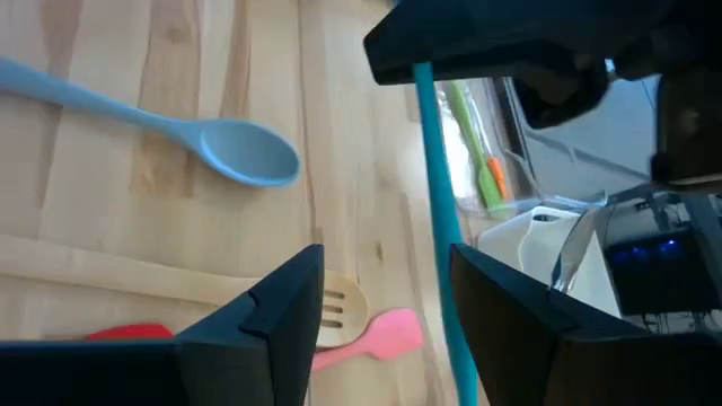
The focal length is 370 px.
camera depth of pixel (31,280): 21.1 centimetres
depth of pixel (27,54): 24.8 centimetres
distant one of pixel (90,234), pixel (335,191): Pixel (335,191)
more remote of pixel (243,89) and pixel (167,202): Pixel (243,89)
